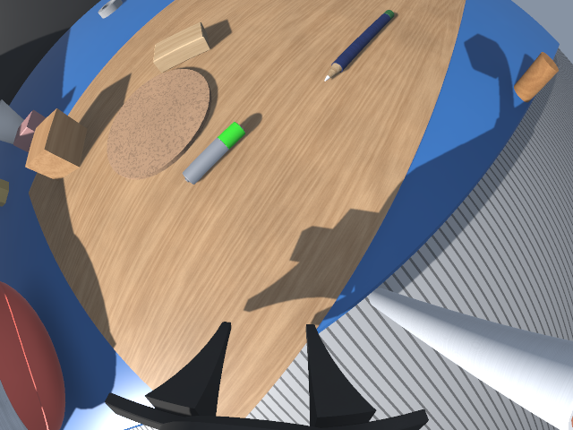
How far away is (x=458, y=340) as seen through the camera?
27.7 centimetres

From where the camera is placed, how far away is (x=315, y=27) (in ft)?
0.519

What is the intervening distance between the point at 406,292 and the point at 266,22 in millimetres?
1103

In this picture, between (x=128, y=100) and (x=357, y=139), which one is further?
(x=128, y=100)

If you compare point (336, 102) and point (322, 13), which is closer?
point (336, 102)

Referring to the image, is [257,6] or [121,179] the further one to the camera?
[257,6]

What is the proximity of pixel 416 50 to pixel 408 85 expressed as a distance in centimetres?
4.8

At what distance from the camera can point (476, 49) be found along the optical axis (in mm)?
139

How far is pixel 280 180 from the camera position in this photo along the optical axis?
132 millimetres

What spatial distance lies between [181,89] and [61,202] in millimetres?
160

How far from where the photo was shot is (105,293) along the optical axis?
0.133 metres

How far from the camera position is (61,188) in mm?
163

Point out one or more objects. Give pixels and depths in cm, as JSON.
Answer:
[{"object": "cylinder", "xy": [522, 86], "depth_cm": 11.4}, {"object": "pen", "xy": [359, 44], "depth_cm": 13.8}, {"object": "block", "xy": [181, 47], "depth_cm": 15.3}, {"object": "battery", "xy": [213, 152], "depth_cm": 13.1}, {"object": "coaster", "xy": [158, 124], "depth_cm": 15.0}]

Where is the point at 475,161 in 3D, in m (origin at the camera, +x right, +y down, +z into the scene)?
(0.124, -0.035, 0.120)

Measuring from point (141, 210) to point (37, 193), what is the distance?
0.655 ft

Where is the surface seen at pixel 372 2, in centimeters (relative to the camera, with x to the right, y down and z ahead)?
(8.6, -21.2, 16.2)

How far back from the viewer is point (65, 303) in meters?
0.138

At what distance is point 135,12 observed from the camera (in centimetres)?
23.2
